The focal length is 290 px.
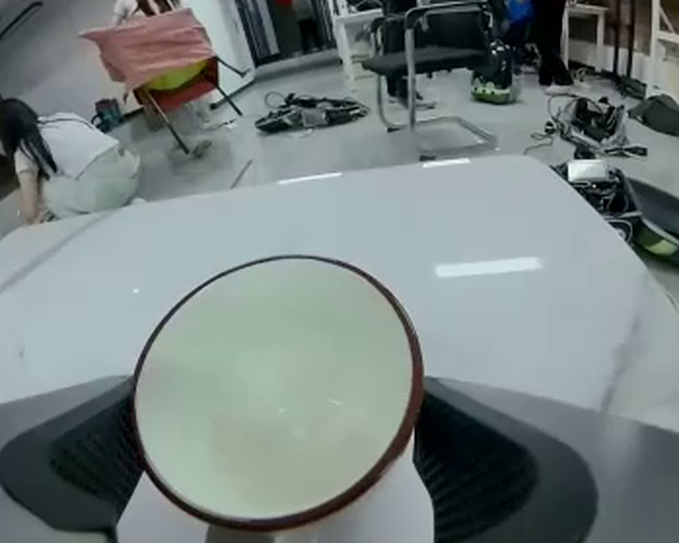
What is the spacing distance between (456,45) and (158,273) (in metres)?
1.57

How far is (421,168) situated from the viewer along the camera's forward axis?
0.33 meters

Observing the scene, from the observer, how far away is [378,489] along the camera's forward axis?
0.406 feet

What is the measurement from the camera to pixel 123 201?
1.12 metres

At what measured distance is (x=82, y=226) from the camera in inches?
14.25

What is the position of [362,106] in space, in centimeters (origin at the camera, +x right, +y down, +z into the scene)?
(20.6, -117.3, 193.8)

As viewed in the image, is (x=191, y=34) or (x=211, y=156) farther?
(x=211, y=156)

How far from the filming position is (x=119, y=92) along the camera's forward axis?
3008 millimetres

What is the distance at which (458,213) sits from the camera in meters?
0.26

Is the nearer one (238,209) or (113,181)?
(238,209)

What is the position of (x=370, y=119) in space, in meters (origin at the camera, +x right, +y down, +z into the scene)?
(0.240, -1.006, 1.841)

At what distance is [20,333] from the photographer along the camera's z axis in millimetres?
202

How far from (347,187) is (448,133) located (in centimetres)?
145.0

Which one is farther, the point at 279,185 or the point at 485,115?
the point at 485,115

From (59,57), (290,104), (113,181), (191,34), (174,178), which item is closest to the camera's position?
(113,181)

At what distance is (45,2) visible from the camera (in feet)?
5.72

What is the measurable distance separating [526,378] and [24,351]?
40.4 centimetres

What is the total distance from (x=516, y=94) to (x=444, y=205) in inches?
87.31

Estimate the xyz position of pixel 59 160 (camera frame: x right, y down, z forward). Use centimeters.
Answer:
(-113.3, -43.6, 80.9)

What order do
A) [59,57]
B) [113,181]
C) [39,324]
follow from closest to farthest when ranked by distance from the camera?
[39,324] → [113,181] → [59,57]

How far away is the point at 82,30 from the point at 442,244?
5.20m

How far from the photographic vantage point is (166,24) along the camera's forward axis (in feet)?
3.65

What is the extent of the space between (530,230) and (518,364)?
0.417ft
